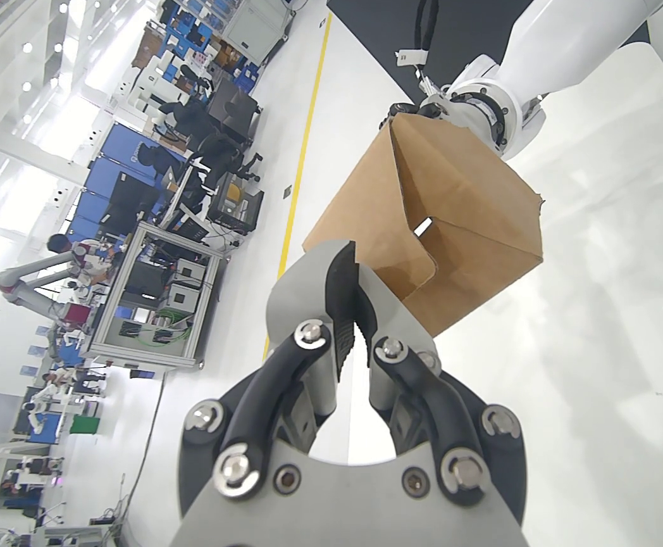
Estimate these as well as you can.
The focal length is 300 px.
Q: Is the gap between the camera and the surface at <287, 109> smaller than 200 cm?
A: No.
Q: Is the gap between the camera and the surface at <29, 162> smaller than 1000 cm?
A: Yes.
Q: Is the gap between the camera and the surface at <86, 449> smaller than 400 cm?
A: No.
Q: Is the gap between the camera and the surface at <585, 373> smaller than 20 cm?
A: No.
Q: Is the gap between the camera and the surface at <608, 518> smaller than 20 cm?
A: No.
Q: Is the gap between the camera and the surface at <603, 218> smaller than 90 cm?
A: Yes.
